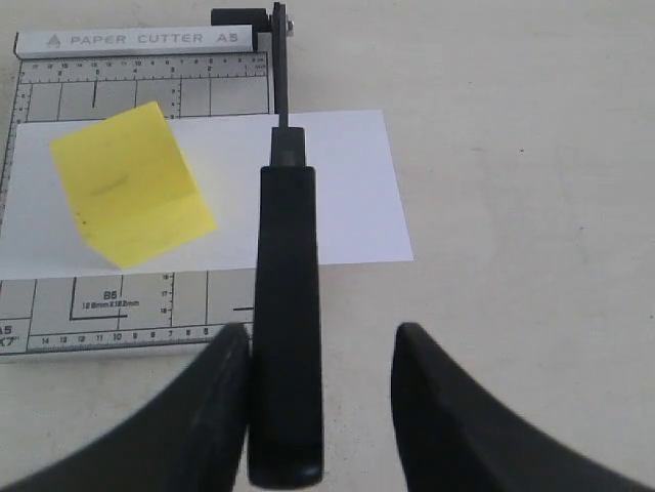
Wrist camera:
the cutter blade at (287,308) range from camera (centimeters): 12.8
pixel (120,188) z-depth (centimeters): 25.8
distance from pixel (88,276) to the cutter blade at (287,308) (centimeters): 22.0
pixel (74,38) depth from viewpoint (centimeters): 35.4
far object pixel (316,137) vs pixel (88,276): pixel (316,137)
